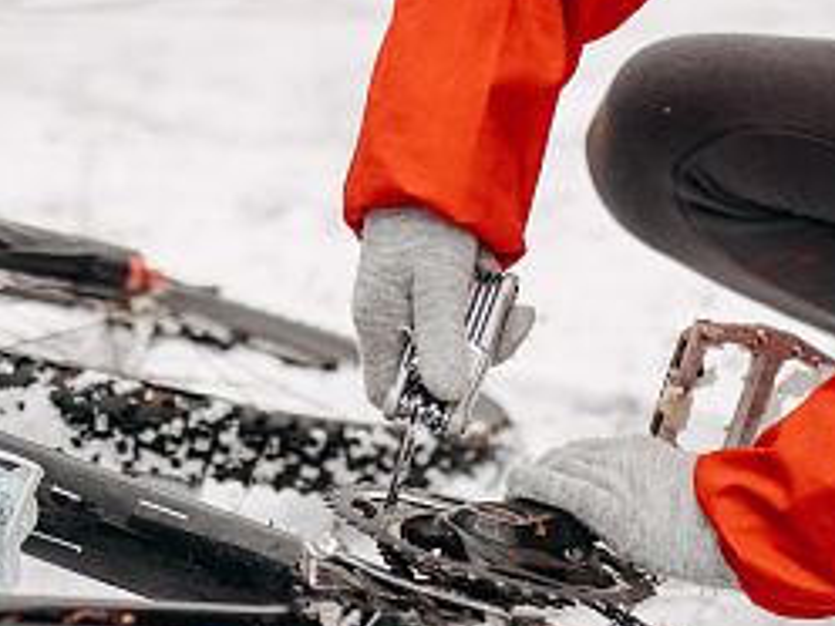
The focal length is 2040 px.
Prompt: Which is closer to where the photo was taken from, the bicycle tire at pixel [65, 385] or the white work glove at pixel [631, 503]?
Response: white work glove

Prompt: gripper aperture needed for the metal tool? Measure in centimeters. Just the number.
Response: 4.2

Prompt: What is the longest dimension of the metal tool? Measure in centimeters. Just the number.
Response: 13.5

